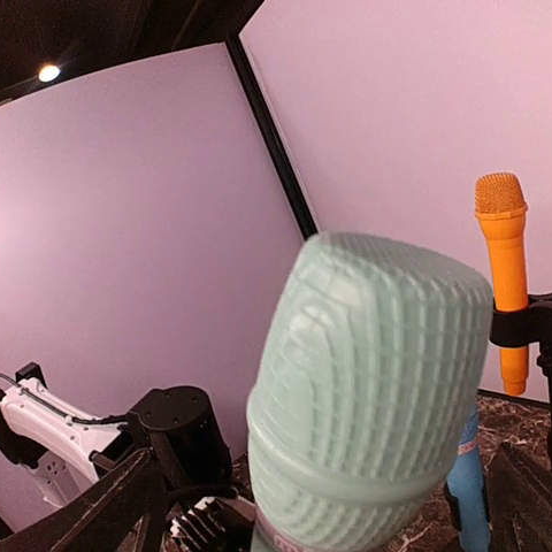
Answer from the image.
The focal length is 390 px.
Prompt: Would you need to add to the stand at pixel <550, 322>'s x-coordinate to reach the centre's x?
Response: no

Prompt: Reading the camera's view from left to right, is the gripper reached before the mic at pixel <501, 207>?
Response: yes

